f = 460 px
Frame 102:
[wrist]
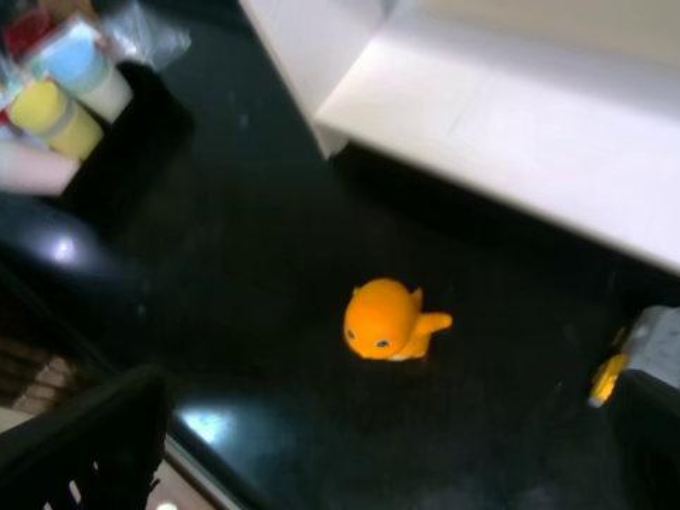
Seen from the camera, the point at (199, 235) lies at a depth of 0.621 m.
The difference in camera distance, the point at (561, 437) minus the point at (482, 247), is -0.095 m.
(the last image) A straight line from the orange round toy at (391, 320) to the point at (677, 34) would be 0.365 m long.
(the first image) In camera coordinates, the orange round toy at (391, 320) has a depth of 0.399 m.
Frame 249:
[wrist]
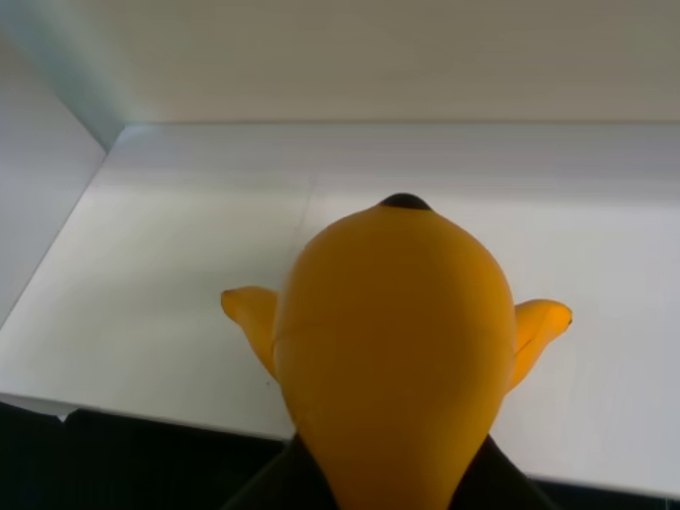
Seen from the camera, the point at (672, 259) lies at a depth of 0.210 m.
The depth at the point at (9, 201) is 0.263 m.
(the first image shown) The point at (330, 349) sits 0.511 m from the camera.
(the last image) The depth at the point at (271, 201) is 0.276 m.
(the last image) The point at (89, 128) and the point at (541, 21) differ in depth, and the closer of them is the point at (541, 21).
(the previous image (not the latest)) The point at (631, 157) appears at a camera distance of 0.406 m.
